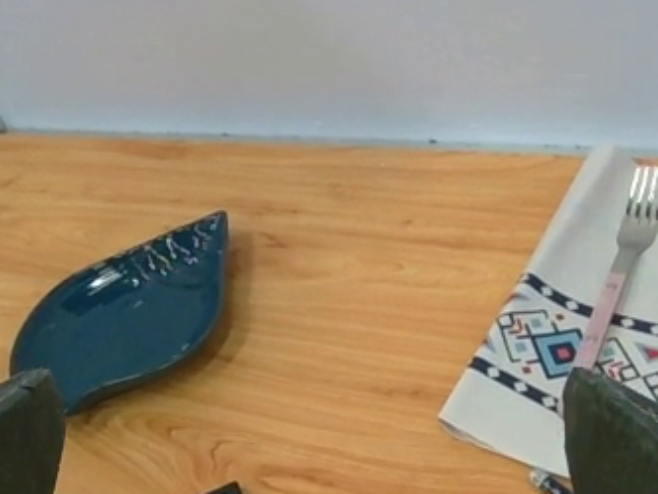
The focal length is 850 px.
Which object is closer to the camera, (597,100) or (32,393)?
(32,393)

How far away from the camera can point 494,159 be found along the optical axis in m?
0.713

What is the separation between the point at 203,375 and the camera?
23.58 inches

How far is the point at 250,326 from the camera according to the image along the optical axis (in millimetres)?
626

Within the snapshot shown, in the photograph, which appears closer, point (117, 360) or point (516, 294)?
point (516, 294)

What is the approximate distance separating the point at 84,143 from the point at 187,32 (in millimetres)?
192

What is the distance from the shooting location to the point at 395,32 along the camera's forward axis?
2.366 feet

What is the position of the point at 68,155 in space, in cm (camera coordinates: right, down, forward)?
(-27.9, -9.6, 91.0)

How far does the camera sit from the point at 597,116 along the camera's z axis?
69.1cm

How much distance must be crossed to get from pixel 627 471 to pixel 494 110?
0.632 m

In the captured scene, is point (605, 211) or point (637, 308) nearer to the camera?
point (637, 308)

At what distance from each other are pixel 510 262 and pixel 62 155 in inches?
20.68

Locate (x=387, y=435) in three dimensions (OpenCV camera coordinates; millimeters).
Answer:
(36, 116, 519)

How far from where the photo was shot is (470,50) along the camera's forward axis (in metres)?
0.702

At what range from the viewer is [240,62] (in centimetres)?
80.9

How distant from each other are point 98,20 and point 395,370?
0.505 m

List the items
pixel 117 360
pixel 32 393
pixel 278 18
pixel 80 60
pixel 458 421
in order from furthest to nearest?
1. pixel 80 60
2. pixel 278 18
3. pixel 117 360
4. pixel 458 421
5. pixel 32 393

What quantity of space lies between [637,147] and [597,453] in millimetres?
606

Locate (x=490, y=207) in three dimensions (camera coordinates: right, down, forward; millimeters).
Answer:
(125, -30, 666)

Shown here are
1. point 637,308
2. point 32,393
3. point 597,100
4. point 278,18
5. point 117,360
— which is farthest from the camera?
point 278,18

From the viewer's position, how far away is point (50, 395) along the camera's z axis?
143 millimetres

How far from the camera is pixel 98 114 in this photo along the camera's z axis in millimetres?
942

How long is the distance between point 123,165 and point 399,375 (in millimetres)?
433
